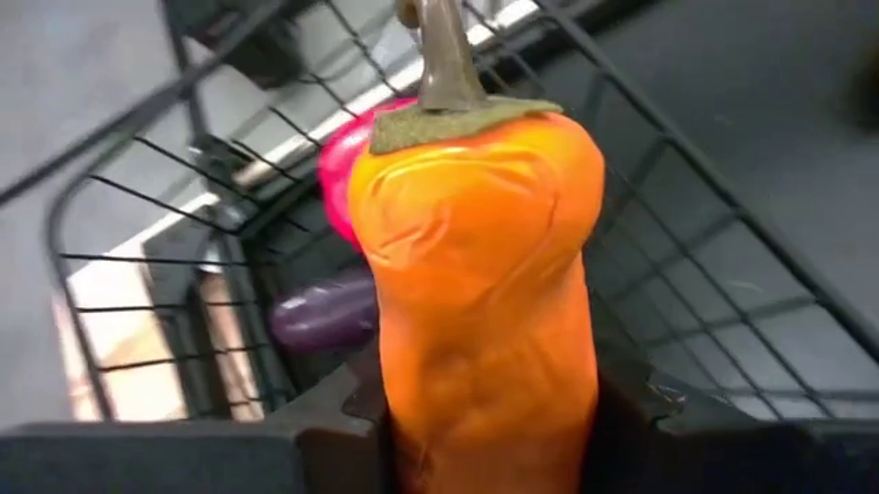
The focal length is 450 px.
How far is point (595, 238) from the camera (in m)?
0.245
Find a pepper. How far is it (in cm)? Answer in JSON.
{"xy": [477, 184], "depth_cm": 5.5}
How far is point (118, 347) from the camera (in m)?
0.312
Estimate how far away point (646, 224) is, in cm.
23.9
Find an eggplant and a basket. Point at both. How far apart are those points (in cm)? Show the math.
Eggplant: pixel (324, 317), depth ≈ 23.2 cm
Basket: pixel (736, 345), depth ≈ 21.7 cm
Offset in the image plane ≈ 20.6 cm
Depth offset = 23.2 - 21.7 = 1.5 cm
Distance = sqrt(offset in the image plane^2 + depth offset^2) = sqrt(20.6^2 + 1.5^2) = 20.7 cm
